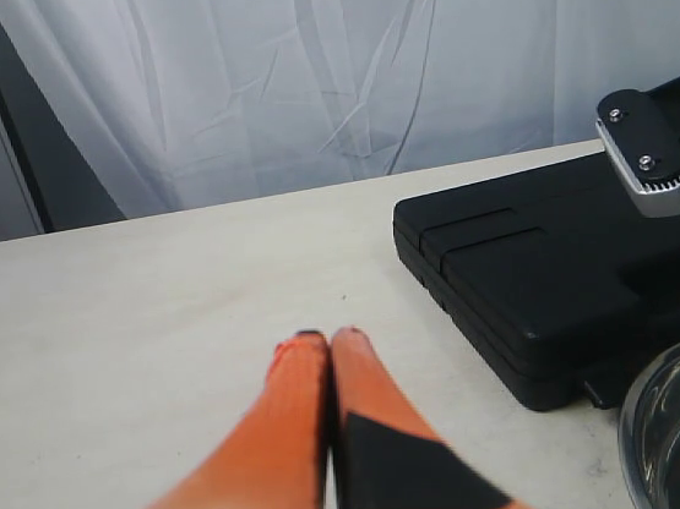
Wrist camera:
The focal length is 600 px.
[INFO] the white curtain at column 360, row 60 depth estimate: 709 millimetres
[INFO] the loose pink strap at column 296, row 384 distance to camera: loose pink strap not found
[INFO] the spot at pixel column 544, row 89/the case at column 543, row 268 closer to camera: the case at column 543, row 268
[INFO] d(the spot at pixel column 178, row 301, the spot at pixel column 22, row 213): 395 millimetres
